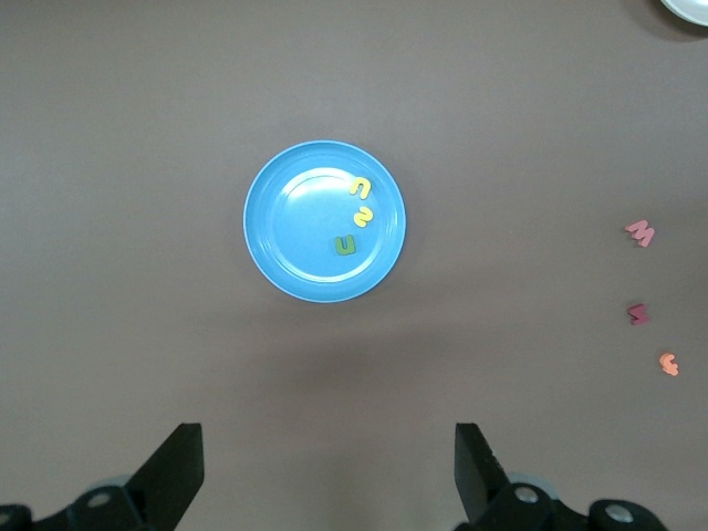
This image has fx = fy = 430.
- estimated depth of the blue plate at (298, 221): 54.0 centimetres
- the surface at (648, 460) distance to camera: 60.5 centimetres
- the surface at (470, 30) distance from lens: 51.4 centimetres
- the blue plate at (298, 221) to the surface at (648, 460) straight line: 59.5 centimetres
